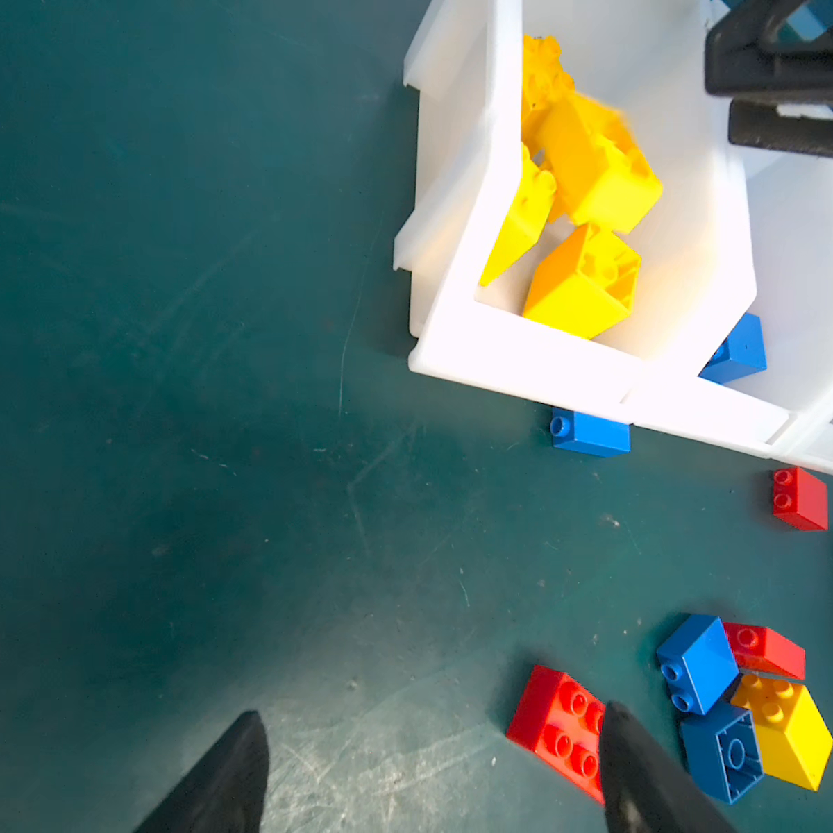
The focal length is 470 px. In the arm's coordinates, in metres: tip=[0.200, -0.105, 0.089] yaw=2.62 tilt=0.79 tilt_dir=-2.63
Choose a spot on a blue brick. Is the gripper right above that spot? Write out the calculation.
Blue brick: at (696, 657)
Spot straight below the gripper: (322, 645)
Gap right in the image ≈ 0.186 m
Gap up in the image ≈ -0.020 m
Image right, in the arm's axes = (cos(yaw), sin(yaw)) = (cos(2.62), sin(2.62)) = (-0.867, 0.498)
Image up, in the arm's axes = (-sin(yaw), cos(yaw)) = (-0.498, -0.867)
Move = gap right × image right + gap up × image up = 0.186 × (-0.867, 0.498) + (-0.020) × (-0.498, -0.867) = (-0.151, 0.110) m
Goal = tip + move = (0.200, -0.105) + (-0.151, 0.110) = (0.049, 0.005) m
Length of the move = √((-0.151)² + 0.110²) = 0.187 m
Lined up (within 0.02 m)? 0.187 ≥ 0.02, so no
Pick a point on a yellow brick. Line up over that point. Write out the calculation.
Yellow brick: at (793, 736)
Spot straight below the gripper: (322, 645)
Gap right in the image ≈ 0.238 m
Gap up in the image ≈ -0.058 m
Image right, in the arm's axes = (cos(yaw), sin(yaw)) = (cos(2.62), sin(2.62)) = (-0.867, 0.498)
Image up, in the arm's axes = (-sin(yaw), cos(yaw)) = (-0.498, -0.867)
Move = gap right × image right + gap up × image up = 0.238 × (-0.867, 0.498) + (-0.058) × (-0.498, -0.867) = (-0.177, 0.169) m
Goal = tip + move = (0.200, -0.105) + (-0.177, 0.169) = (0.023, 0.064) m
Length of the move = √((-0.177)² + 0.169²) = 0.245 m
Lined up to begin with (within 0.02 m)? 0.245 ≥ 0.02, so no
